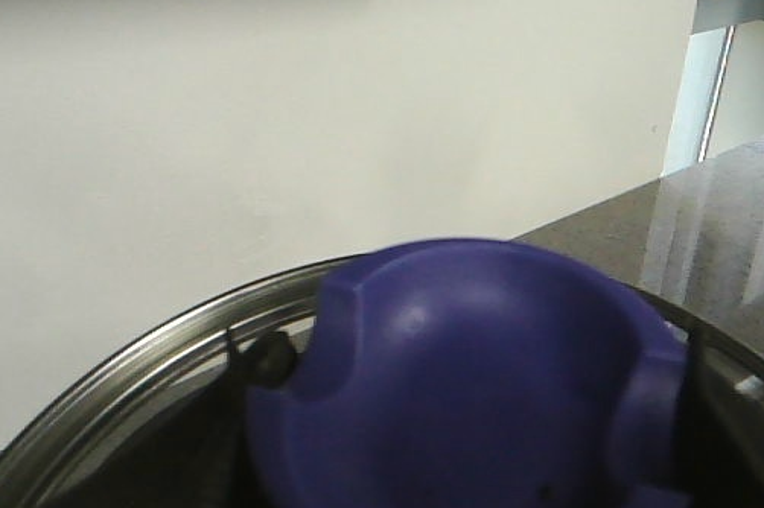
Operator: Estimate the camera's range to the dark blue domed lid knob at (467, 412). Answer in a sentence.
Robot: Relative to the camera, the dark blue domed lid knob at (467, 412) sits at a depth of 11 cm.
